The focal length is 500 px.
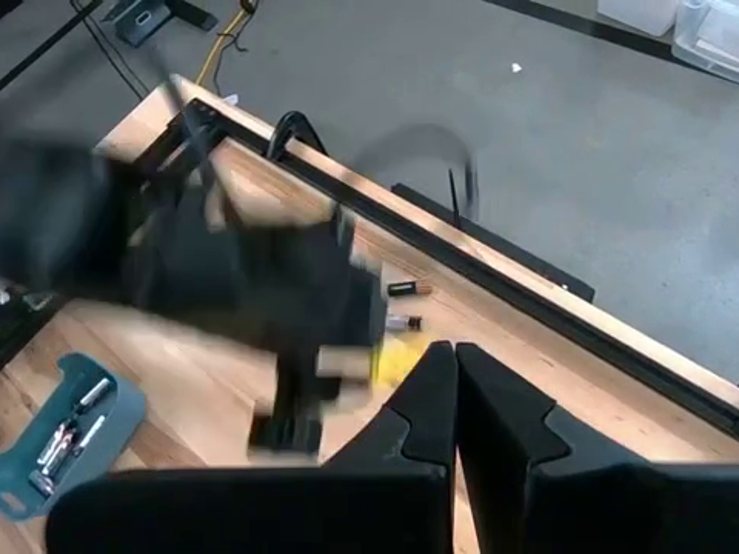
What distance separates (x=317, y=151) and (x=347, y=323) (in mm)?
453

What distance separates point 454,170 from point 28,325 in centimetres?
129.6

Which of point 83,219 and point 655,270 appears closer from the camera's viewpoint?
point 83,219

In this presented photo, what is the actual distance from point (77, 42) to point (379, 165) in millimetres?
1750

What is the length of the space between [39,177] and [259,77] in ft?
6.64

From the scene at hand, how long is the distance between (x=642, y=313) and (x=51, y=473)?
4.333ft

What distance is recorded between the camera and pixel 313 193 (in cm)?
64.7

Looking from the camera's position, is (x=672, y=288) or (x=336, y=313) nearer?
(x=336, y=313)

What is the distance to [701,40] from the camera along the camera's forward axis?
155.2 centimetres

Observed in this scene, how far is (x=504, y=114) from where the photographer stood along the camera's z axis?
5.579 feet

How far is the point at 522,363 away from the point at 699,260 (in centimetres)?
114.4

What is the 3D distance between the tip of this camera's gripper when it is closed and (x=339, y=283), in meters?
0.16

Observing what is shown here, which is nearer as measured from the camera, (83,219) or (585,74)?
(83,219)

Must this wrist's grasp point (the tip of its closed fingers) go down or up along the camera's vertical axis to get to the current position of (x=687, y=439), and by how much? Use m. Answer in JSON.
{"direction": "down", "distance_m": 0.126}

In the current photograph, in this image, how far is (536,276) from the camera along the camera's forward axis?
513 mm

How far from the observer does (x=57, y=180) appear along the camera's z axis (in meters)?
0.25

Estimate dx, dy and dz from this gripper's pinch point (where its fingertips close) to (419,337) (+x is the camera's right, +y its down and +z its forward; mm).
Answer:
(34, 46, 420)

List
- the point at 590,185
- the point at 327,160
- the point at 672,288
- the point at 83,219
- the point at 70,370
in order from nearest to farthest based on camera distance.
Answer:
the point at 83,219 → the point at 70,370 → the point at 327,160 → the point at 672,288 → the point at 590,185

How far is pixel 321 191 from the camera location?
0.64 metres

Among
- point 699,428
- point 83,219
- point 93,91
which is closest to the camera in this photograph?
point 83,219

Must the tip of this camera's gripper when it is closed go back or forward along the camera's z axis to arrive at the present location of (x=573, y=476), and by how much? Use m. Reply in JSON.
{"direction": "back", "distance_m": 0.056}

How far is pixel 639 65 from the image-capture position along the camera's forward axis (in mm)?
1643

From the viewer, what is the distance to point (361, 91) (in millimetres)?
1919

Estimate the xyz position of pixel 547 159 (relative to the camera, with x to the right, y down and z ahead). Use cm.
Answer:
(58.1, -38.4, 158.2)

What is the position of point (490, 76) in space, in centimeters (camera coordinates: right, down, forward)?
(44.4, -73.4, 179.0)

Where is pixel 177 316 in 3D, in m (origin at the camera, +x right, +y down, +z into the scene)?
(-0.094, 0.019, 0.257)

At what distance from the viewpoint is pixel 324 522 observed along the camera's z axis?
0.114 ft
